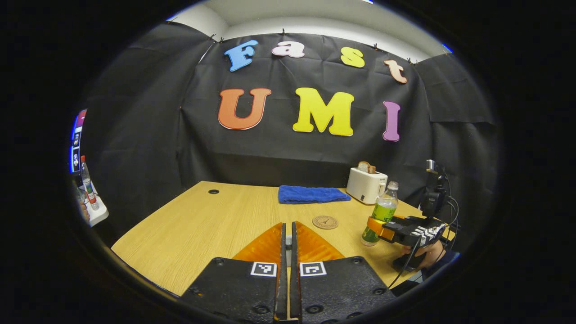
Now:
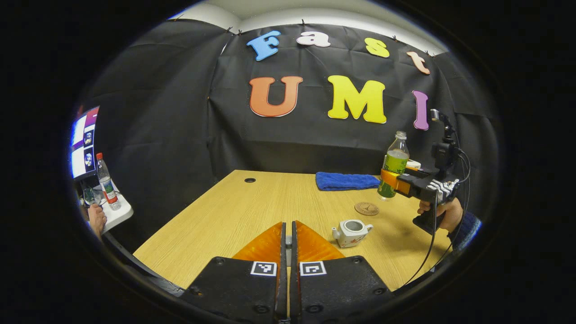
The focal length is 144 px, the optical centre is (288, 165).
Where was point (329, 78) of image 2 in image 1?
[297, 90]
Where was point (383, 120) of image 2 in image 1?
[349, 133]
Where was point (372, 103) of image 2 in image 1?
[339, 116]
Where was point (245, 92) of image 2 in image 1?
[215, 103]
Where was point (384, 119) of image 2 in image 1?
[351, 132]
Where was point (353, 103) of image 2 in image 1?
[319, 116]
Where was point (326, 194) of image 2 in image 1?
[286, 207]
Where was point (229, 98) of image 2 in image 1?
[200, 109]
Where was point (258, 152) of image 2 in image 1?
[224, 164]
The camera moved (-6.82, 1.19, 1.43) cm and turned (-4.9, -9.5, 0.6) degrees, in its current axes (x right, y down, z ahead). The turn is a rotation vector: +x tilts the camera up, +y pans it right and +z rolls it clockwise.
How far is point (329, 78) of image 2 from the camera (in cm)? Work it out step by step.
Same point in image 1: (297, 90)
Lens distortion: too large to triangulate
Estimated depth: about 65.1 cm
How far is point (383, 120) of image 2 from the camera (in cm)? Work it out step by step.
Same point in image 1: (349, 133)
Lens distortion: too large to triangulate
Estimated depth: about 65.0 cm
